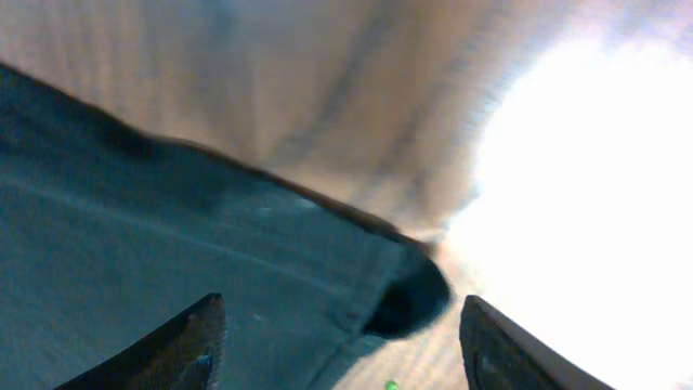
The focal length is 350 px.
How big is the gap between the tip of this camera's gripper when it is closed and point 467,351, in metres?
0.033

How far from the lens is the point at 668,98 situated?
0.082 meters

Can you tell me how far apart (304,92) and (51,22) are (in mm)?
87

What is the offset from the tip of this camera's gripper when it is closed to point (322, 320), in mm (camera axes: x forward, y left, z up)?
(58, 9, -20)

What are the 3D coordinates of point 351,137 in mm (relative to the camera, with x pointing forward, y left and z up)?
(107, -2, 17)

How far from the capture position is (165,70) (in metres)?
0.111

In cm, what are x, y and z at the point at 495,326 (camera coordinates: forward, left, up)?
(7.5, -3.3, -2.9)

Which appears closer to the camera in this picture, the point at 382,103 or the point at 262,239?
the point at 382,103

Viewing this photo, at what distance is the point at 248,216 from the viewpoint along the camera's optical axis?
13.3 centimetres

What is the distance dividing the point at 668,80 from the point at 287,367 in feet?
0.599

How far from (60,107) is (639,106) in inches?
7.21

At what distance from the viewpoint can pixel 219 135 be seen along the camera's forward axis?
118mm

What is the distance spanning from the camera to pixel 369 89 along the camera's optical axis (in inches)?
3.87

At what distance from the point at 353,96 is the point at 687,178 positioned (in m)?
0.089

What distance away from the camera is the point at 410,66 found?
93mm

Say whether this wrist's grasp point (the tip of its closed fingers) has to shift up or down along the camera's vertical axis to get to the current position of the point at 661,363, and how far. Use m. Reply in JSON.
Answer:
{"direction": "down", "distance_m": 0.024}

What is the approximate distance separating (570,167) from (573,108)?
1.6 cm

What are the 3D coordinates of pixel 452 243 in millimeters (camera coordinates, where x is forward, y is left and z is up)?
(117, -36, -17)

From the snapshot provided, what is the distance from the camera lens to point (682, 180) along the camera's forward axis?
0.295 ft

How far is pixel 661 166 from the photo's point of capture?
3.53 inches

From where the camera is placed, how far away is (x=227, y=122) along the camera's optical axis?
115 mm

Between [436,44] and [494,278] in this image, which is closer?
[436,44]

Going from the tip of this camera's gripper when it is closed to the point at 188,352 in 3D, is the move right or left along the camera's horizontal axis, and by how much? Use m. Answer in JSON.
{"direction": "left", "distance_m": 0.032}

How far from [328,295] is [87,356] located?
0.640ft

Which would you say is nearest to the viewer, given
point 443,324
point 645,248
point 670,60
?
point 670,60

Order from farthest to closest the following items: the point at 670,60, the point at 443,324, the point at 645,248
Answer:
the point at 443,324, the point at 645,248, the point at 670,60
